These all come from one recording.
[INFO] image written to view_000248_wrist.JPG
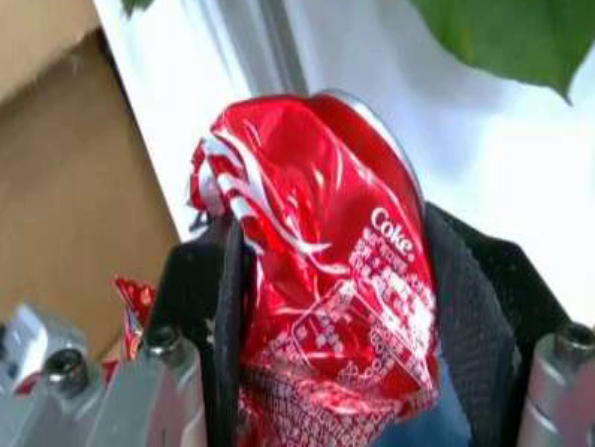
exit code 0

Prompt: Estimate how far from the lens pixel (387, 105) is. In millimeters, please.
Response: 472 mm

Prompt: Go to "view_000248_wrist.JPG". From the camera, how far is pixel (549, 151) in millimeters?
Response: 464 mm

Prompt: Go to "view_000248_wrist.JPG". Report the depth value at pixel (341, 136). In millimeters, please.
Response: 125 mm

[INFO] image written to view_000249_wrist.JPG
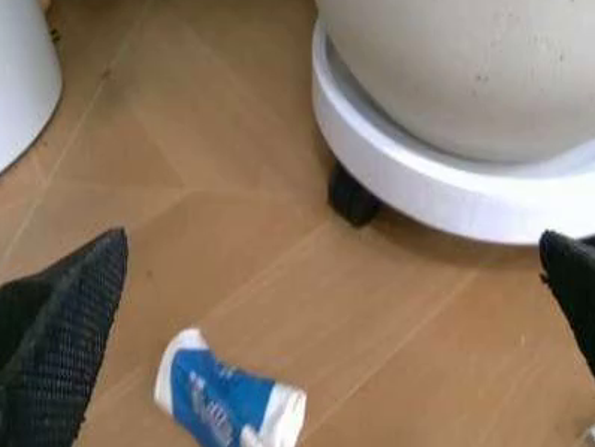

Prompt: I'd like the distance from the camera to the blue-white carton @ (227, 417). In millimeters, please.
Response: 381 mm

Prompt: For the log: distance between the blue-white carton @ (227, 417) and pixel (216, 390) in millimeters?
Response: 22 mm

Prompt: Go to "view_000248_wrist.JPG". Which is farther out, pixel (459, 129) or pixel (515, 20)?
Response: pixel (459, 129)

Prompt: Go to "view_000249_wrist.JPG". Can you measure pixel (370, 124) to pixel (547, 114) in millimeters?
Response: 158 mm

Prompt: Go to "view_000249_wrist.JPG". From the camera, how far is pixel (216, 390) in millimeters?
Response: 394 mm

